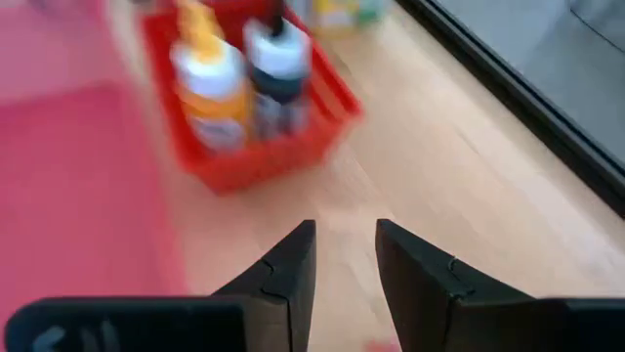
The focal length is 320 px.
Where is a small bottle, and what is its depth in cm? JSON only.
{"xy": [213, 87], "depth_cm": 15.0}
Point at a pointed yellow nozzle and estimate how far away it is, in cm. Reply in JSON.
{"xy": [200, 30], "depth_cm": 13.9}
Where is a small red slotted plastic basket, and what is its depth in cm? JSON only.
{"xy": [229, 171], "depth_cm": 18.2}
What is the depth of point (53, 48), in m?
0.233
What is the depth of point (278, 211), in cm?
21.8
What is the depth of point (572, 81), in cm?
167.7
